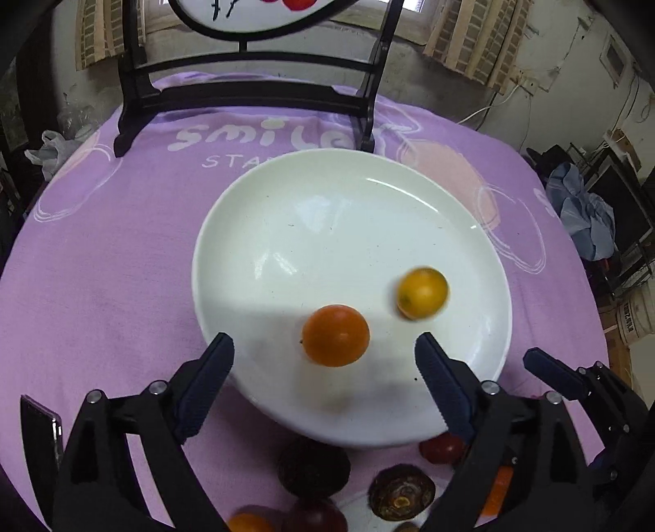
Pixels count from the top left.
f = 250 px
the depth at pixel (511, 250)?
247 millimetres.
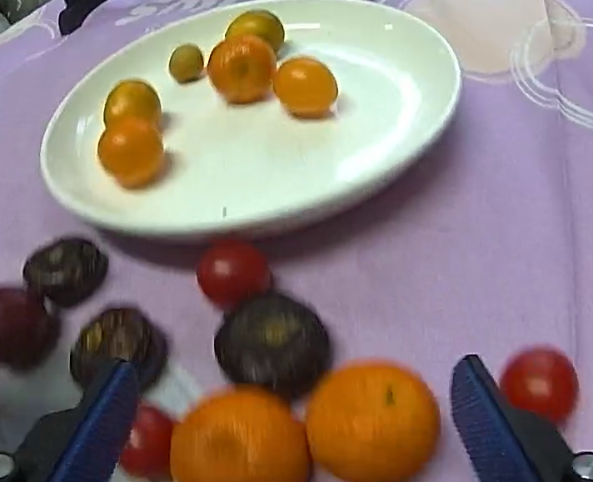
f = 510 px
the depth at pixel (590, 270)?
199 millimetres.
